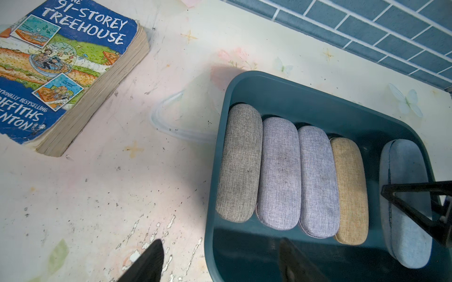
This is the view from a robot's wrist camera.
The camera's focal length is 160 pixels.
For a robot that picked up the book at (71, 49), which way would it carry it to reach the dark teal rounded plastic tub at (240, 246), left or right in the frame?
right
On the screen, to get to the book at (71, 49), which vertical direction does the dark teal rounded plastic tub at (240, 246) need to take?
up
